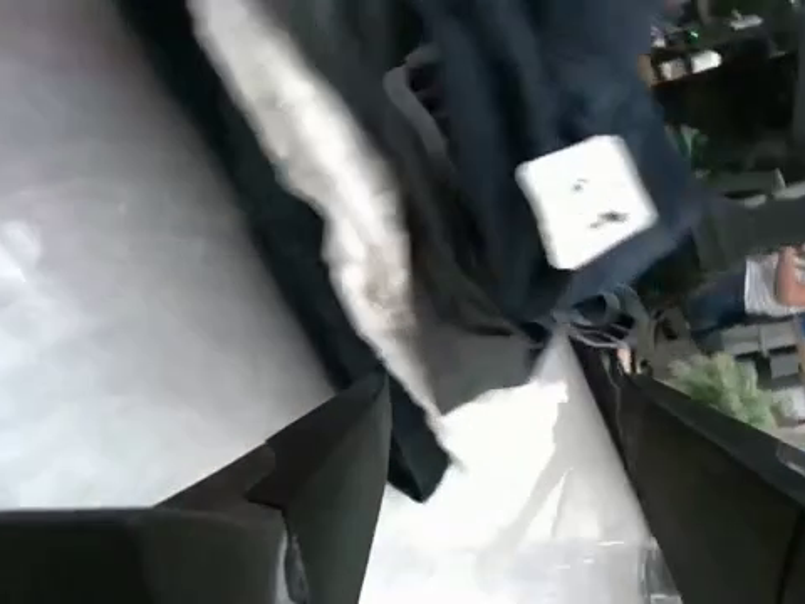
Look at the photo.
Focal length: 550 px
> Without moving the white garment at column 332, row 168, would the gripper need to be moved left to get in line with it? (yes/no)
yes
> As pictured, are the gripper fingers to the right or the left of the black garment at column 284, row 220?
right
